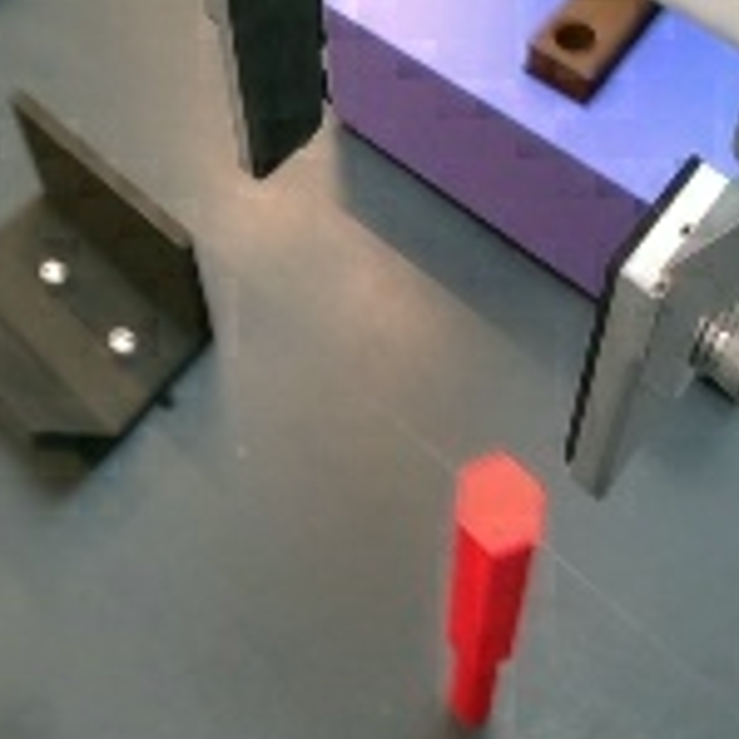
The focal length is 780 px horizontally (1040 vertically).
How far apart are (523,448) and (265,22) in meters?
0.194

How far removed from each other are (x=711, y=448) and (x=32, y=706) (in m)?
0.273

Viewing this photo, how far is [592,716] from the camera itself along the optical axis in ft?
0.862

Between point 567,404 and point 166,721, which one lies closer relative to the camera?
point 166,721

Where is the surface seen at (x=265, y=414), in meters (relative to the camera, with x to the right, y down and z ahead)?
(-0.044, 0.015, 0.331)

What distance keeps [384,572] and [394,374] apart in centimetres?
7.3

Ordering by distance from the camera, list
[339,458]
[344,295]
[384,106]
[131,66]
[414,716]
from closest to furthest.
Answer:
[414,716] → [339,458] → [344,295] → [384,106] → [131,66]

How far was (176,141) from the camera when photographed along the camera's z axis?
0.420 metres

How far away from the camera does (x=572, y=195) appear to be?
0.329 m

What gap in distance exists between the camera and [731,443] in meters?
0.313

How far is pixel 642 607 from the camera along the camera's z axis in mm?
281

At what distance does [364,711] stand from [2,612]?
0.142m

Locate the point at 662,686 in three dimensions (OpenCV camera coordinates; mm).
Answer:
(104, 84, 266)

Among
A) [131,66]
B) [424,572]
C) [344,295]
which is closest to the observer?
[424,572]

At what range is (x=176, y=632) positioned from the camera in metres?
0.285

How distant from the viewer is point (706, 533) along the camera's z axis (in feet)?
0.966

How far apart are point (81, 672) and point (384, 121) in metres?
0.237

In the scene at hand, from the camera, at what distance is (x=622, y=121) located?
12.91 inches

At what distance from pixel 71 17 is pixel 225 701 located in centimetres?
34.7

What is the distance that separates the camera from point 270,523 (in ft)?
1.002

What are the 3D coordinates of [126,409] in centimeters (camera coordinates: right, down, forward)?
(-10.2, 1.3, 32.8)

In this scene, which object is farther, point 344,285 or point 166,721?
point 344,285

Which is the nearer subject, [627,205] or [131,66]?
[627,205]
